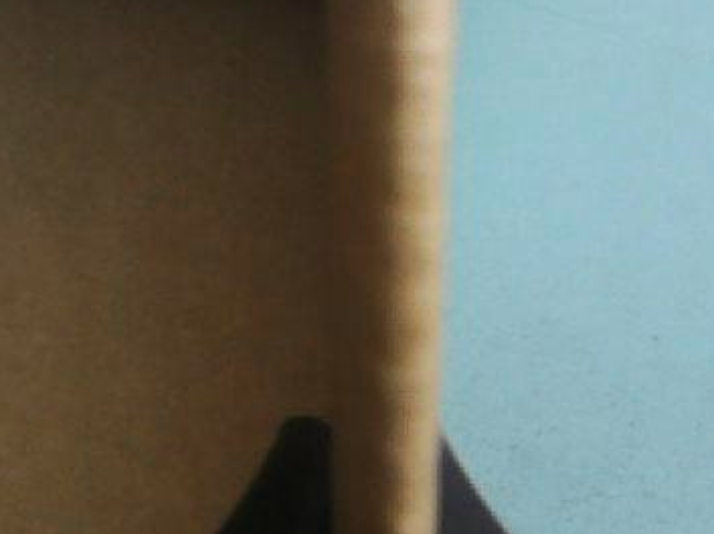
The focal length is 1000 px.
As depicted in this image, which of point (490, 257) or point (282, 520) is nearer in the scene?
point (282, 520)

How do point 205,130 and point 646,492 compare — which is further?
point 646,492

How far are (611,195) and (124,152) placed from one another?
13.88 inches

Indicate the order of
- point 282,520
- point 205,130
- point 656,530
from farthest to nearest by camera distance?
point 656,530 → point 205,130 → point 282,520

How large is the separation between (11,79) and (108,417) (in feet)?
0.216

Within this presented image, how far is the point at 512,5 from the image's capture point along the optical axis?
540mm

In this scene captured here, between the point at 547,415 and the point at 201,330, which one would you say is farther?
the point at 547,415

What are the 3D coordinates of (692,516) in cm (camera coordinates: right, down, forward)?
(14.2, 10.6, 43.3)

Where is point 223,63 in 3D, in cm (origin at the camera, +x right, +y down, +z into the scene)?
(-2.4, -3.7, 18.2)

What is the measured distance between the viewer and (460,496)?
0.335ft

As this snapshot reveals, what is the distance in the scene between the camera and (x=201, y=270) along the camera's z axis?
0.610ft

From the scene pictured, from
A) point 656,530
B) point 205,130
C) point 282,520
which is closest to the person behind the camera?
point 282,520

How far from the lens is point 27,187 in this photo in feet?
0.616

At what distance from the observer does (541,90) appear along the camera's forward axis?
1.700 feet

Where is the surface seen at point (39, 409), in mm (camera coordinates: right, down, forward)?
(-61, 27, 192)

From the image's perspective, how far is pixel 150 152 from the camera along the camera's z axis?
0.607 ft

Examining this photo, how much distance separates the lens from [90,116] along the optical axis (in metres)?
0.185

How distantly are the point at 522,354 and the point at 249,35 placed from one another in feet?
0.998

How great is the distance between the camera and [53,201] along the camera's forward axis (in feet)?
0.616

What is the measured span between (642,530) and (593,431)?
1.76 inches

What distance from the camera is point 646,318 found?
0.468 meters

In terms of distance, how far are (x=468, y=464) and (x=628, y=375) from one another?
0.086 metres
